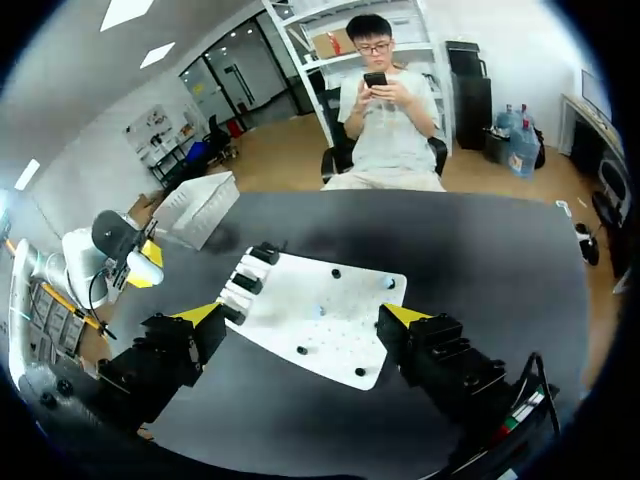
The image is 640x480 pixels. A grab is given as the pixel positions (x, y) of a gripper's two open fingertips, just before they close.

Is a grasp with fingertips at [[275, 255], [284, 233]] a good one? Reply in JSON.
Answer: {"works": false, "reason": "finger_hits_object"}

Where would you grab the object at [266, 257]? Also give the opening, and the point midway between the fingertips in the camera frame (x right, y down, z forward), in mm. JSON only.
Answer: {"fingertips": [[260, 267], [273, 248]], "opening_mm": 44, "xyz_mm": [-73, 44, 374]}

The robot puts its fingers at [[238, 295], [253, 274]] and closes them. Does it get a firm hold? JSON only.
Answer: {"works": true}

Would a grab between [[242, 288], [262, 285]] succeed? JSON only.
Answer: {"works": false, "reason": "too_narrow"}

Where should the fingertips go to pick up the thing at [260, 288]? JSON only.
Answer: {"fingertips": [[241, 302], [261, 273]]}

